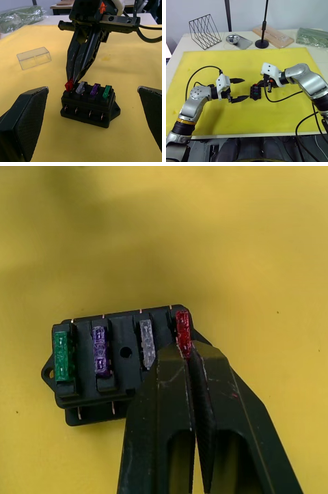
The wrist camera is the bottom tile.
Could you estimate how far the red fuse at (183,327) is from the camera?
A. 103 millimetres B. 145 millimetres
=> A. 103 millimetres
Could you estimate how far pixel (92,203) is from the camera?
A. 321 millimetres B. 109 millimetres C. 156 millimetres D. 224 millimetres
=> C. 156 millimetres
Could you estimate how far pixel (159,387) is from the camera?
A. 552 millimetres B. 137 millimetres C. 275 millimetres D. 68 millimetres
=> D. 68 millimetres
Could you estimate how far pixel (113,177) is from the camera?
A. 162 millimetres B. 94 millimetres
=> A. 162 millimetres
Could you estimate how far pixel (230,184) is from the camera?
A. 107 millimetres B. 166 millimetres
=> B. 166 millimetres
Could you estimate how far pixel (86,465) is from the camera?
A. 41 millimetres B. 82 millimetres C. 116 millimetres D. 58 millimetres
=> C. 116 millimetres
